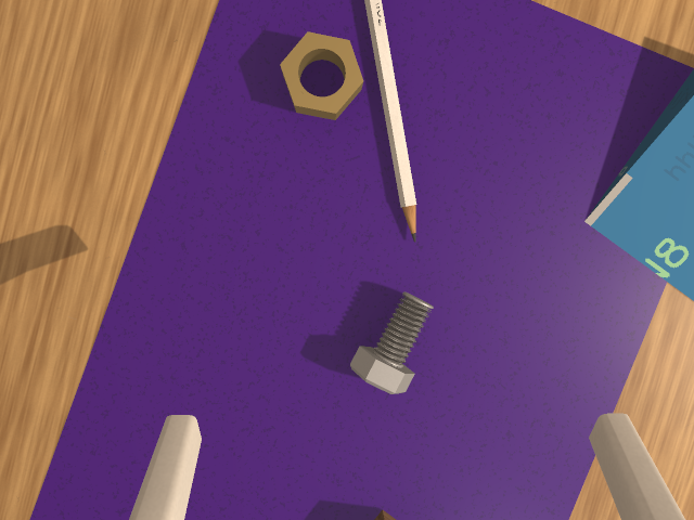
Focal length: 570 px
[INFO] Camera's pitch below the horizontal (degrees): 86
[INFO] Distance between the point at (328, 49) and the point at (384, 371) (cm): 14
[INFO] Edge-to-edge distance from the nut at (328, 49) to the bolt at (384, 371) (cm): 9
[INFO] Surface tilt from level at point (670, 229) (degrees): 15
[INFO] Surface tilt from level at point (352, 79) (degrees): 0
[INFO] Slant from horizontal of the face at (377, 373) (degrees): 0
